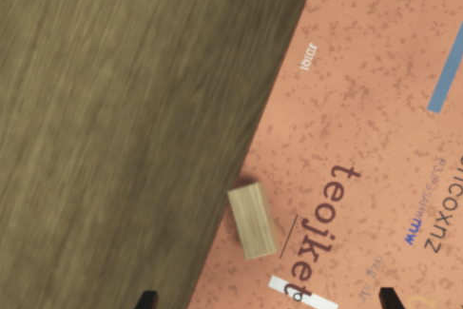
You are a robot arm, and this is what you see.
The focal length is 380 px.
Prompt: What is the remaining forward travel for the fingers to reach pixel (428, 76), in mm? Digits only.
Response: 118

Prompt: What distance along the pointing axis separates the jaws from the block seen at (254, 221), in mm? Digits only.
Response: 72

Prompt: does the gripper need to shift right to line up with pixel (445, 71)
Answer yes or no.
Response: Yes.

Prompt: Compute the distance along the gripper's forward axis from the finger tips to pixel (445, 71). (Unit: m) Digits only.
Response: 0.118

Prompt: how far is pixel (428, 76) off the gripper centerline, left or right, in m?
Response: right: 0.090

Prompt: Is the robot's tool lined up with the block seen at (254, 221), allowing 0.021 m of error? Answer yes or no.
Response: No.

